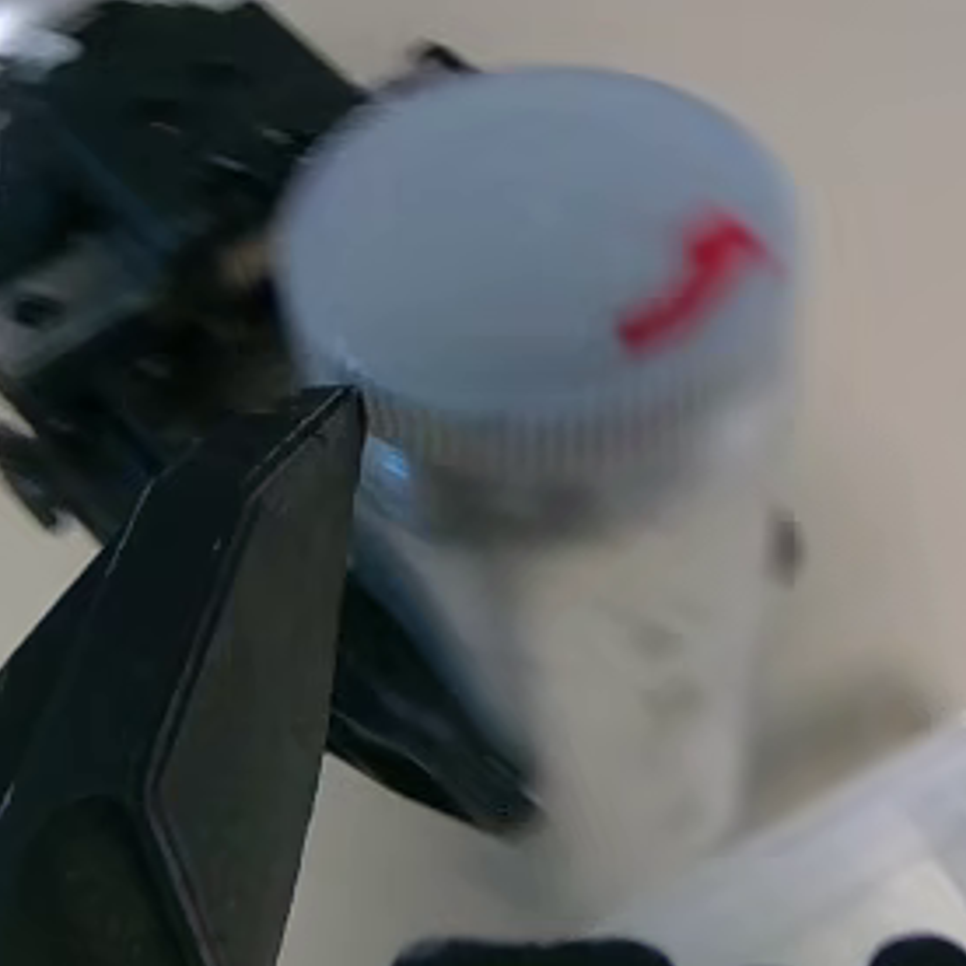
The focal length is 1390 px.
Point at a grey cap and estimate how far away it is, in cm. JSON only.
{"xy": [547, 257], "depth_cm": 13.2}
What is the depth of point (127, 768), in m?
0.079
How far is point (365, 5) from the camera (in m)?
0.489
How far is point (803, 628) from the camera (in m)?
0.320
